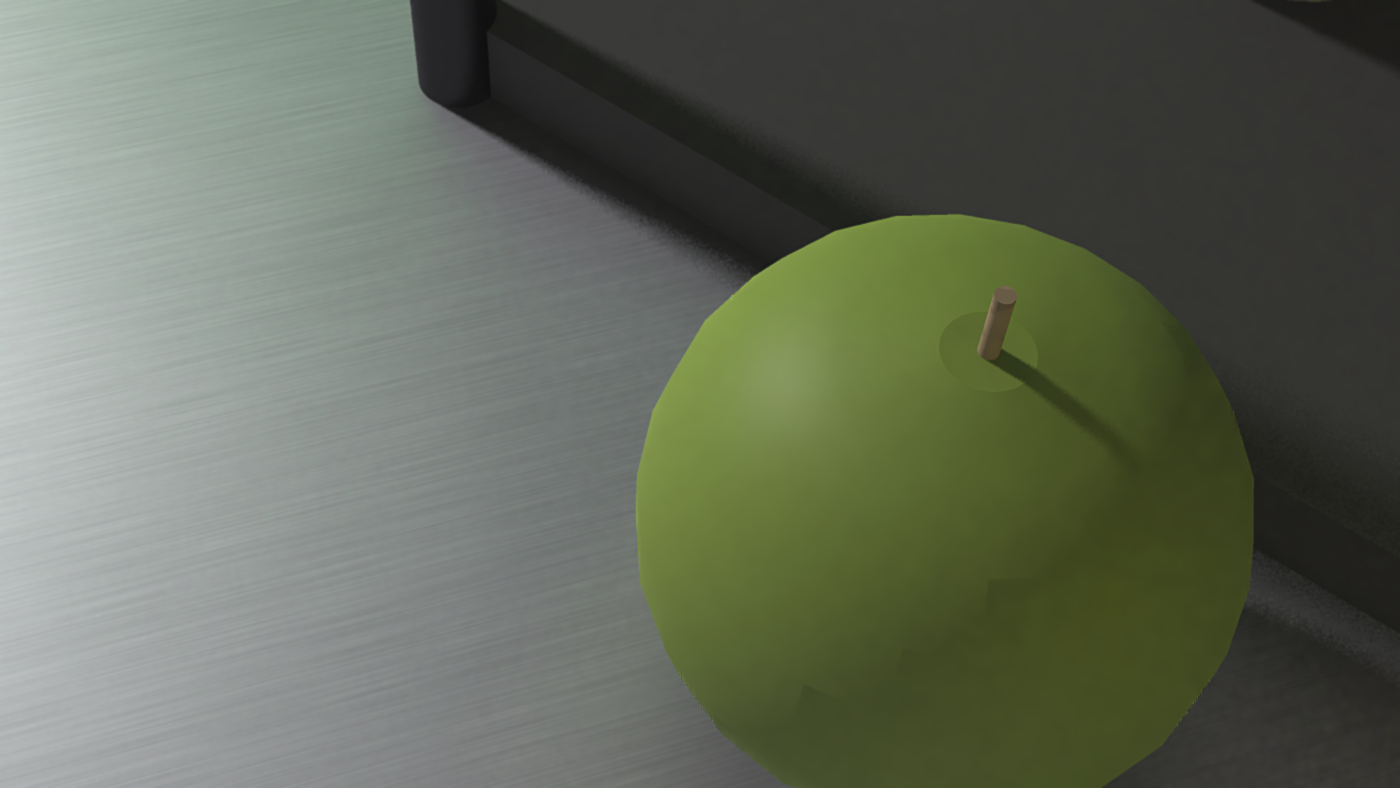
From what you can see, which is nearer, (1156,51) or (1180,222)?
(1180,222)

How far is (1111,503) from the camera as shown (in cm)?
19.8

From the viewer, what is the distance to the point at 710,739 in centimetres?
25.2

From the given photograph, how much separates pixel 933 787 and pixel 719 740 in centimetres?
5.1

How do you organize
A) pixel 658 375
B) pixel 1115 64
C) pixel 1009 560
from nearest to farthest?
1. pixel 1009 560
2. pixel 658 375
3. pixel 1115 64

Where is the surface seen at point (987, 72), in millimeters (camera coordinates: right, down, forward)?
(49, -54, 307)

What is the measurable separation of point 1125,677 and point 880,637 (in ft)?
0.093

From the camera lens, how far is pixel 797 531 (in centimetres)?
20.0

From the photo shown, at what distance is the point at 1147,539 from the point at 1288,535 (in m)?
0.078

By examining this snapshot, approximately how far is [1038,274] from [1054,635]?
43 millimetres

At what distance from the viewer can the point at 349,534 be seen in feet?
0.878

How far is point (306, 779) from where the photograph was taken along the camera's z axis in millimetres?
245

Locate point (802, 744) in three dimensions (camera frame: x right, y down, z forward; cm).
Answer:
(1.2, 4.0, 20.9)

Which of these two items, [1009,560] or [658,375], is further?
[658,375]

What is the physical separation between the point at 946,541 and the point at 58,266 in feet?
0.549

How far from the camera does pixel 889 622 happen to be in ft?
0.644

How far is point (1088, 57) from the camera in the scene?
31.1 cm

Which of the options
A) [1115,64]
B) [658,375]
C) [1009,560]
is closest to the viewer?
[1009,560]

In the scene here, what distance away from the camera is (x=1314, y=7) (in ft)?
1.052

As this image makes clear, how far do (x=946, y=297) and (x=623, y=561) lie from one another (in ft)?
0.261

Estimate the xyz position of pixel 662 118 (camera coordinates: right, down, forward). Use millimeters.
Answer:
(-6, -45, 297)

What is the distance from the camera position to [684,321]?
0.293 metres
